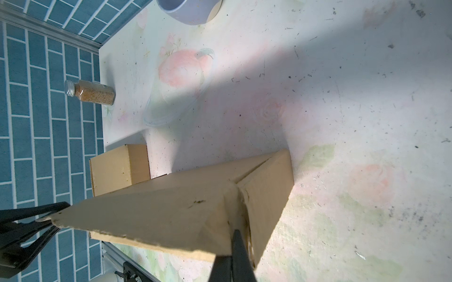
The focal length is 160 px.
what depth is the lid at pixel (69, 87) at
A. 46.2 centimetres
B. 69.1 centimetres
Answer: A.
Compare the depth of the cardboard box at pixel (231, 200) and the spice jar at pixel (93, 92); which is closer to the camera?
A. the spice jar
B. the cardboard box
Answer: B.
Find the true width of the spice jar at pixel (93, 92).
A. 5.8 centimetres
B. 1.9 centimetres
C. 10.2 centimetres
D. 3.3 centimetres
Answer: A.
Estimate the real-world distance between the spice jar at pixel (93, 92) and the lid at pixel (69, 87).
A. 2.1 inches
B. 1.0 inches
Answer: A.
